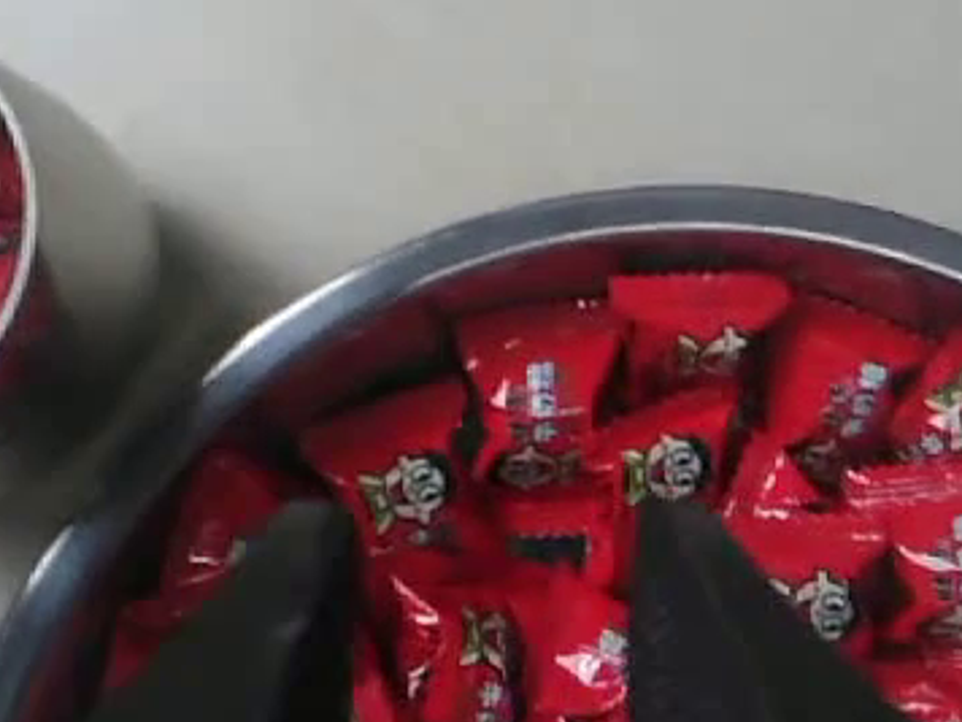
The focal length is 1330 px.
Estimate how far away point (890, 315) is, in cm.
22.4
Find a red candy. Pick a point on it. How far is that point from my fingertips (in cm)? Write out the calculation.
Where the fingertips would meet: at (495, 595), depth ≈ 12.0 cm
Red candy: at (695, 323), depth ≈ 21.6 cm
Forward = object depth - fingertip depth = 21.6 - 12.0 = 9.6 cm
Right of the fingertips ≈ 3.2 cm
Down from the fingertips ≈ -1.9 cm
Total distance = √(forward² + right² + down²) = √(9.6² + 3.2² + (-1.9)²) = 10.3 cm
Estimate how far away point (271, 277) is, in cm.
24.8
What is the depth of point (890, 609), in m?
0.218
